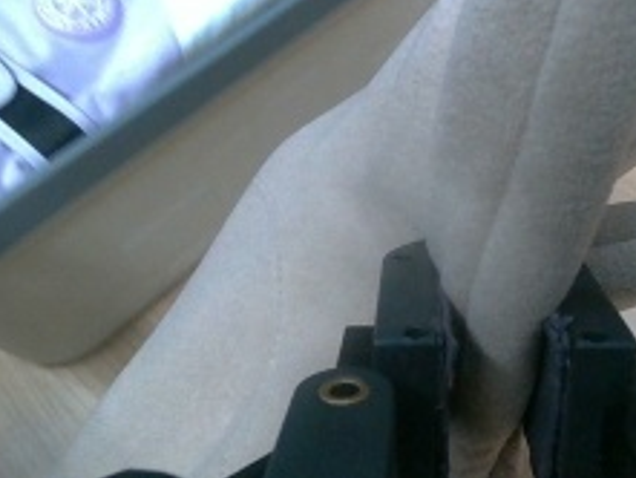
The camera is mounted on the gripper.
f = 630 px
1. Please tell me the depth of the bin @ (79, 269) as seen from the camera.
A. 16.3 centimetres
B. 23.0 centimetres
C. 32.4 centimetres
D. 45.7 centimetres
B.
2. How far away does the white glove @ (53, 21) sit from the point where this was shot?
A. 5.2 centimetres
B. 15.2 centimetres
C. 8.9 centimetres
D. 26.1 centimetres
D.
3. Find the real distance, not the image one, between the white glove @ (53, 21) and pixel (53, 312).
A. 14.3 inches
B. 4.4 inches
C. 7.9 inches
B.
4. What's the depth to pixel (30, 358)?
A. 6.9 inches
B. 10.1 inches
B.
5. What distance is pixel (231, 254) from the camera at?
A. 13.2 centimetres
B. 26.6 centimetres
A.
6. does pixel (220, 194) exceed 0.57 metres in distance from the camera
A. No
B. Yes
A.
